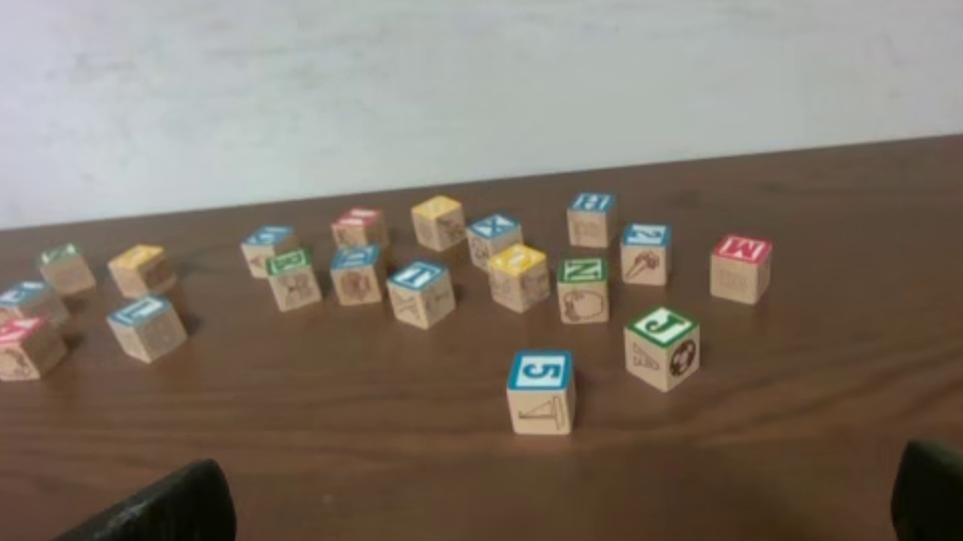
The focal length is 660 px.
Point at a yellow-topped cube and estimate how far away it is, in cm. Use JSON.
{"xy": [517, 266], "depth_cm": 42.3}
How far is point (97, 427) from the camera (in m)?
0.374
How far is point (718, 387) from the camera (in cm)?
34.8
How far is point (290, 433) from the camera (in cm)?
35.3
